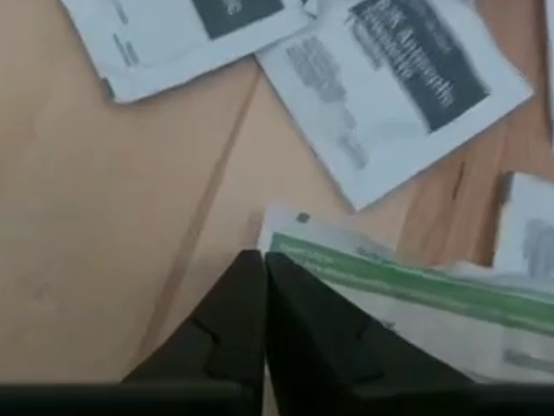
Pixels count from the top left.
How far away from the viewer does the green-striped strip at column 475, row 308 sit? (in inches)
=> 5.1in, roughly.
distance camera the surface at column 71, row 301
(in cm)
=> About 11.0cm from the camera.
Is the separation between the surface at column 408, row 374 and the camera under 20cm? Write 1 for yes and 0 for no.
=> 1
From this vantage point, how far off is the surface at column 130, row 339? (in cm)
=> Roughly 11.2cm.
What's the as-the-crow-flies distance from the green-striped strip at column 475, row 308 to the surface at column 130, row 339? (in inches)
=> I'd say 3.0in.
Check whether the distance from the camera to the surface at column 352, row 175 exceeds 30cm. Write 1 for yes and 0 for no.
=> 0
